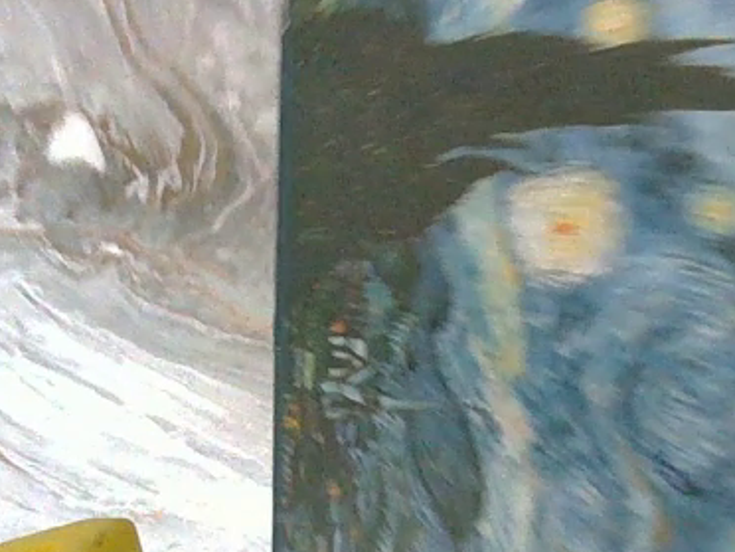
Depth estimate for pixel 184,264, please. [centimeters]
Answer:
26.0 cm.
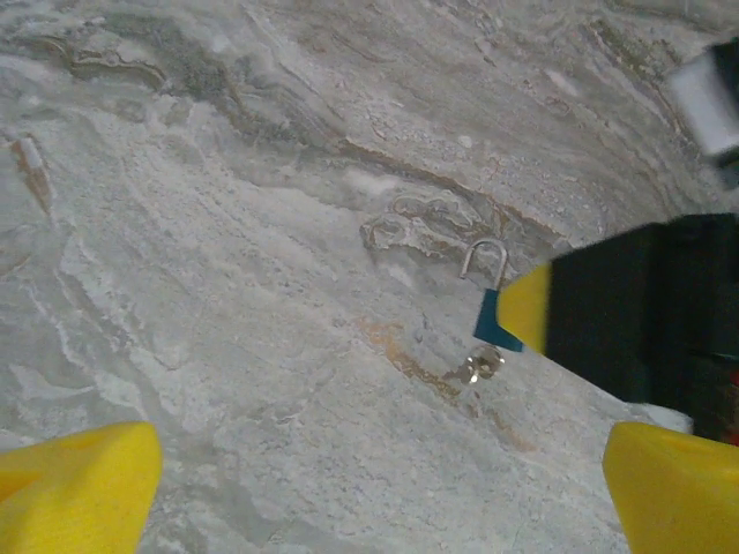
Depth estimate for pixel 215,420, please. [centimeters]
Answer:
22.1 cm.
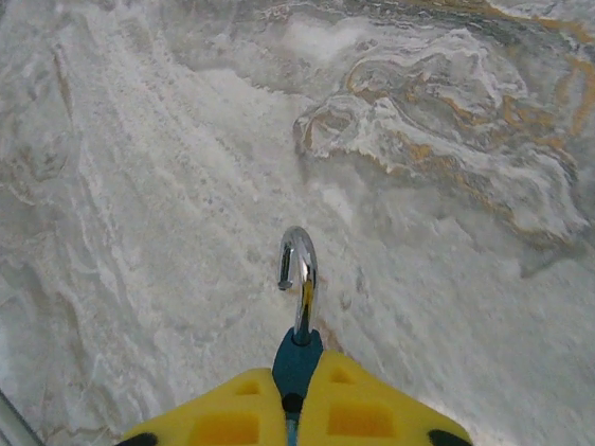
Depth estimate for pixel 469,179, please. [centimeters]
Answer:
13.5 cm.
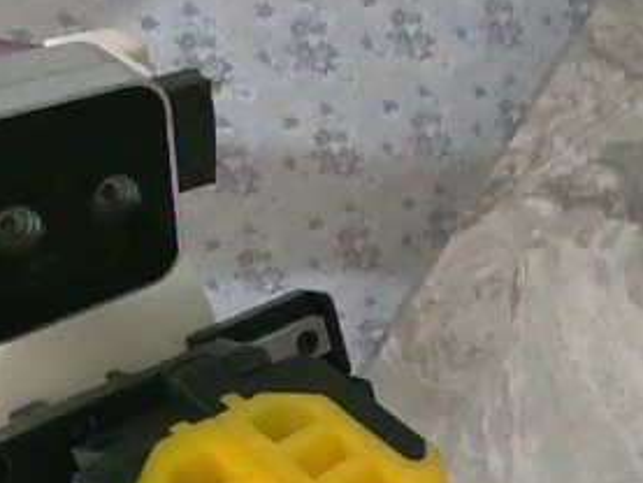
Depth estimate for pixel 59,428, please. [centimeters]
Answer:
16.0 cm.
